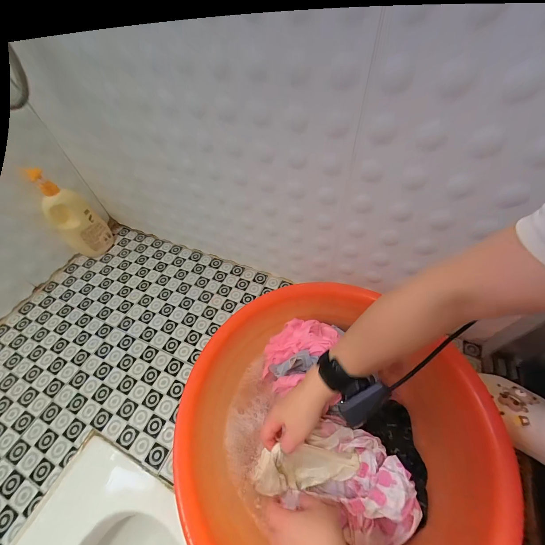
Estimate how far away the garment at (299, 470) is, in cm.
41.3
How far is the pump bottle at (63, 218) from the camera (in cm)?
75.1
